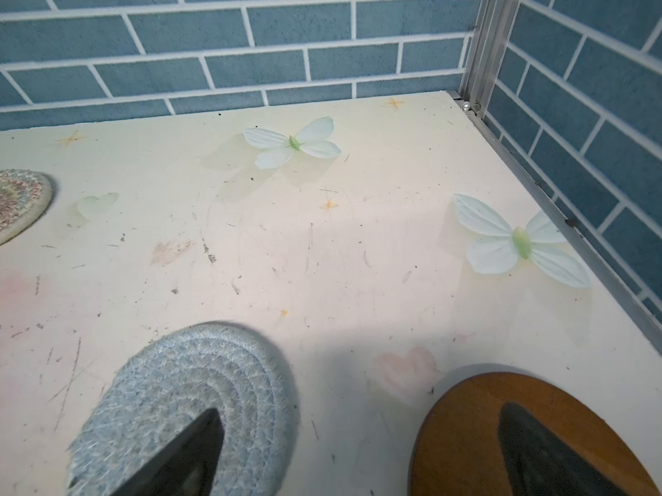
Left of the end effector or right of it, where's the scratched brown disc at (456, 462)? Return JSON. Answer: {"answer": "right"}
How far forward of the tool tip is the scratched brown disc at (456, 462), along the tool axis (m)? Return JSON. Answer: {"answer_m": 0.014}
